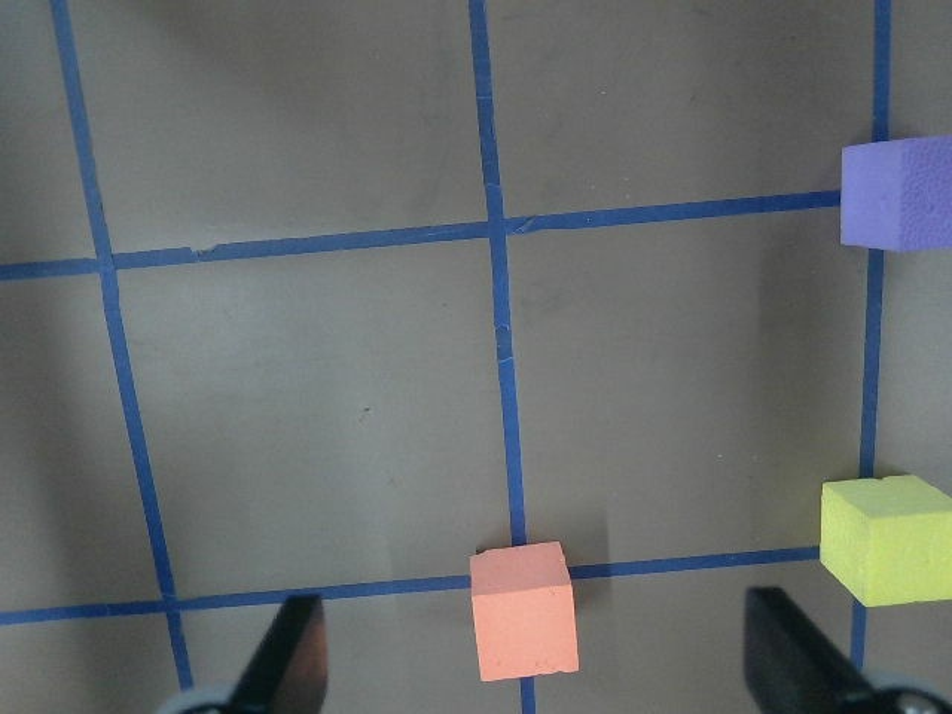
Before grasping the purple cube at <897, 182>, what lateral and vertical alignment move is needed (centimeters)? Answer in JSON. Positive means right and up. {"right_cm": 21.1, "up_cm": 12.7}
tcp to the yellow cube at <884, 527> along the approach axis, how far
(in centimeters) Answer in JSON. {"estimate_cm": 24.5}
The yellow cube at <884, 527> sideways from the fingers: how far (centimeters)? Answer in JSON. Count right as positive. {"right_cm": 22.8}
